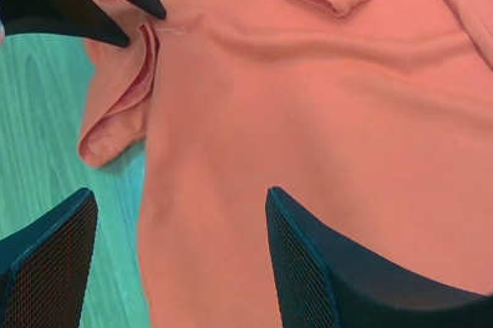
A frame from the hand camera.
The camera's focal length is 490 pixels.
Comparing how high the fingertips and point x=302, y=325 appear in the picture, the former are higher.
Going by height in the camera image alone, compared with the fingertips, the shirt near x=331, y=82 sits higher.
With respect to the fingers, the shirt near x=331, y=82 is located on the right.
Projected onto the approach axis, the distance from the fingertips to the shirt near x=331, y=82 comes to 162 mm.
